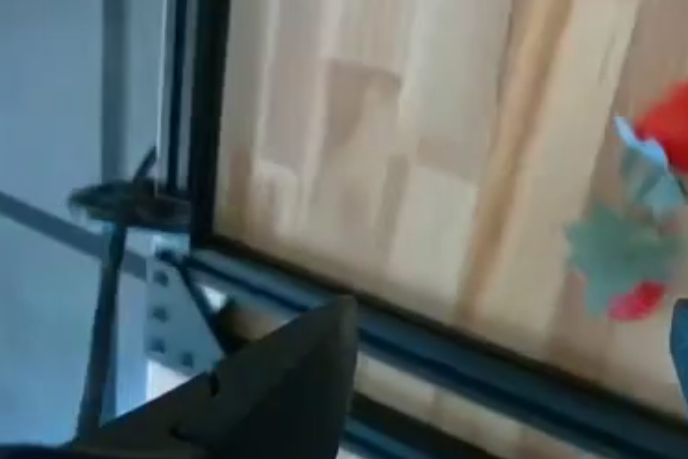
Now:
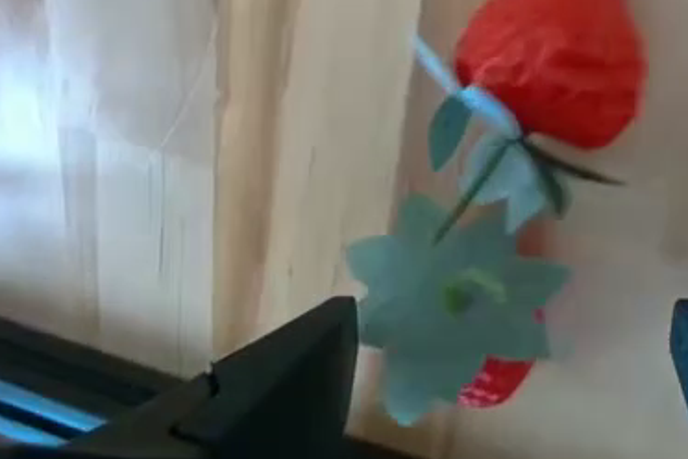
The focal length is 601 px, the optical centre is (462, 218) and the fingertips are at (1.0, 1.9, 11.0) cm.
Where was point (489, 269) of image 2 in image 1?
[641, 241]
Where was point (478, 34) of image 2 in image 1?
[642, 118]
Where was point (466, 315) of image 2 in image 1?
[631, 263]
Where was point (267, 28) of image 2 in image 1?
[524, 112]
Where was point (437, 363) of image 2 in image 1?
[608, 292]
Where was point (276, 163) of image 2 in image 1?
[516, 185]
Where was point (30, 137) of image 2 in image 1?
[367, 172]
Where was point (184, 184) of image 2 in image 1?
[458, 194]
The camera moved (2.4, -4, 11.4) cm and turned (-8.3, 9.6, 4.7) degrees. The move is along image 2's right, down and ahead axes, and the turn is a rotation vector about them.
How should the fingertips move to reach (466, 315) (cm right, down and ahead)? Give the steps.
In image 1: (631, 263)
Lens distortion: small
Corrected for the turn = (631, 263) rotated by (8.3, -9.6, -4.7) degrees = (526, 166)
Disparity in y = 166 - 315 = -149 px
Pixels from centre = 166 - 218 = -52 px
Depth = (focal length * move down - pixels from centre * move ahead) / disparity = (601 * (-4) - (-52) * 11.4) / (-149) = (-2404 - (-592.8)) / (-149) = -1811.2 / (-149) = 12.2 cm
Right of the camera = (x - centre x) * depth / focal length = (466 - 462) * 12.2 / 601 = 0.1 cm
Down from the camera = (y - centre y) * depth / focal length = (315 - 218) * 12.2 / 601 = 2.0 cm
From the fingertips = (right, down, depth) - fingertips = (0.1, 2.0, 12.2) - (1.0, 1.9, 11.0) = (-0.9, 0.1, 1.2) cm
Between the fingers? maybe
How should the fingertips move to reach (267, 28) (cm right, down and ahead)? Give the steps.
In image 1: (524, 112)
Lens distortion: small
Corrected for the turn = (524, 112) rotated by (8.3, -9.6, -4.7) degrees = (411, 19)
Disparity in x = 411 - 267 = 144 px
Pixels from centre = 411 - 462 = -51 px
Depth = (focal length * move right - pixels from centre * move ahead) / disparity = (601 * 2.4 - (-51) * 11.4) / 144 = (1442.4 - (-581.4)) / 144 = 2023.8 / 144 = 14.1 cm
Right of the camera = (x - centre x) * depth / focal length = (267 - 462) * 14.1 / 601 = -4.6 cm
Down from the camera = (y - centre y) * depth / focal length = (28 - 218) * 14.1 / 601 = -4.5 cm
From the fingertips = (right, down, depth) - fingertips = (-4.6, -4.5, 14.1) - (1.0, 1.9, 11.0) = (-5.6, -6.4, 3.1) cm
Between the fingers? no
